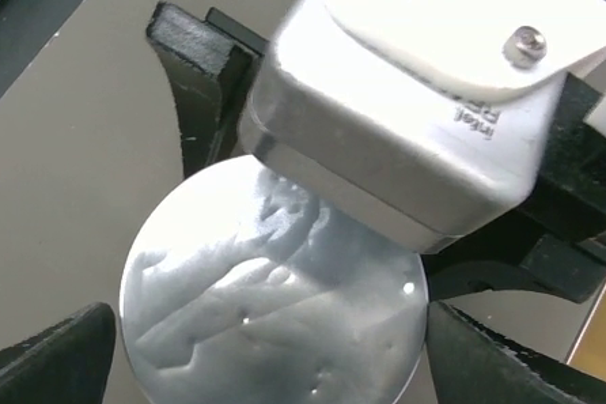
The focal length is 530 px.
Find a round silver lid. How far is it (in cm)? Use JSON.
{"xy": [273, 316], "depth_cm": 13.7}
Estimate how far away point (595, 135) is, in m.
0.08
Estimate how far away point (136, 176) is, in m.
0.24
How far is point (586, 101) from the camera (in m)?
0.08
